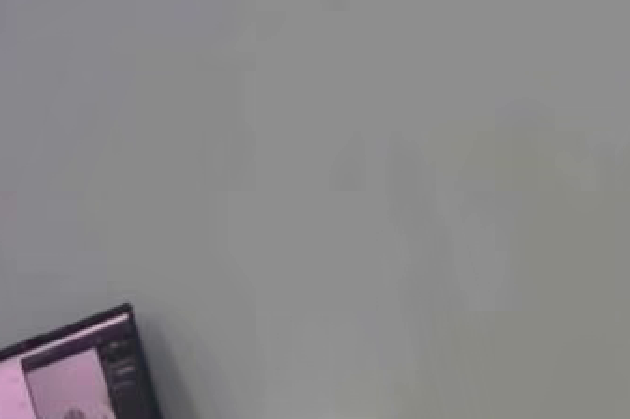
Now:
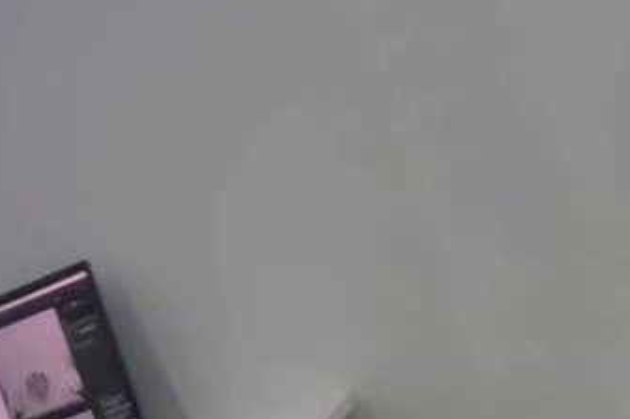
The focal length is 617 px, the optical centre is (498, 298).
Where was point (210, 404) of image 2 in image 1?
out of view
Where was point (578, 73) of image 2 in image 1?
[613, 137]
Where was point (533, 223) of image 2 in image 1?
[566, 281]
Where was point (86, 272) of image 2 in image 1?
[128, 314]
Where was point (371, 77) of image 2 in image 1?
[411, 136]
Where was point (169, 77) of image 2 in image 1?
[218, 131]
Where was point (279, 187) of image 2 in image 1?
[318, 239]
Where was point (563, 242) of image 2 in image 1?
[595, 300]
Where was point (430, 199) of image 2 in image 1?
[465, 254]
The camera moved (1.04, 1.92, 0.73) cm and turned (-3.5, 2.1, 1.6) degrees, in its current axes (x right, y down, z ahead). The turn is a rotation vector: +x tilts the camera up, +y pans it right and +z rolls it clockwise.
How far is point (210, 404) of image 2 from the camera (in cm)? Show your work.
In image 1: out of view, so can't triangulate
Depth ~ 76.5 cm
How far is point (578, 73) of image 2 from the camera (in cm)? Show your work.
In image 1: (613, 137)
Lens distortion: small
Corrected for the turn = (613, 137) rotated by (3.5, -2.1, -1.6) degrees = (587, 94)
Parallax in y = 94 - 73 = 21 px
Pixels from centre = 94 - 298 = -204 px
Depth = (focal length * move down - pixels from centre * move ahead) / parallax = (617 * 1.92 - (-204) * 0.73) / 21 = (1184.64 - (-148.92)) / 21 = 1333.56 / 21 = 63.5 cm
